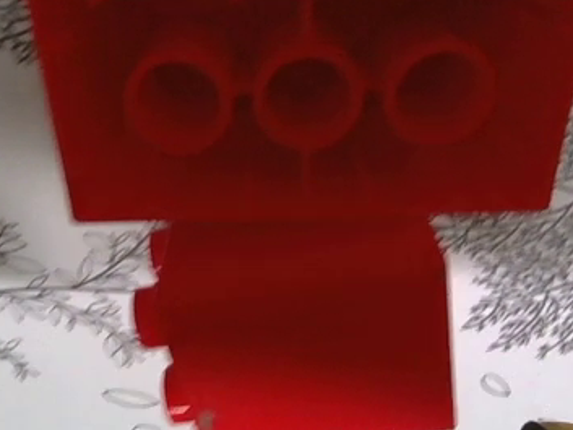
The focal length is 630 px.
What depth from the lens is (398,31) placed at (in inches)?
2.99

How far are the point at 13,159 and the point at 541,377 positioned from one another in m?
0.111

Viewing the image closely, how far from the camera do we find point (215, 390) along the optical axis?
9.0 centimetres

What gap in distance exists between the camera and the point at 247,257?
8.6 centimetres

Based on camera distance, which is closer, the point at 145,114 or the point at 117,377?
the point at 145,114

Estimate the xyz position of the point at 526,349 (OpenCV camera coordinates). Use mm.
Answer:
(48, 27, 129)

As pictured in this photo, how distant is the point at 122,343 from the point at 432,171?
73mm

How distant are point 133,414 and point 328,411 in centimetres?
6.0

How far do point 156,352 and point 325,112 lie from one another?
0.226 ft

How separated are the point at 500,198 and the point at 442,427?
0.036 m

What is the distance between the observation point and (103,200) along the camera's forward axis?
0.082 m

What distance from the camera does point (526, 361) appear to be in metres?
0.131

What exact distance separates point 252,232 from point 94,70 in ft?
0.099

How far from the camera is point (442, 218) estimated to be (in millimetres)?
113

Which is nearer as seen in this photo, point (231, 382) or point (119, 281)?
point (231, 382)

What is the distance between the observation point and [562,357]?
0.130m

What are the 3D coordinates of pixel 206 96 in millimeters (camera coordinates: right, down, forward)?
(-10, -15, 80)

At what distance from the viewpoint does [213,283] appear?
0.280 feet

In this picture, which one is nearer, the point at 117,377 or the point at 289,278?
the point at 289,278

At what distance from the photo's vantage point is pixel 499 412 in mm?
138

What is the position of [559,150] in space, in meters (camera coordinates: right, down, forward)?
(0.034, -0.008, 0.082)
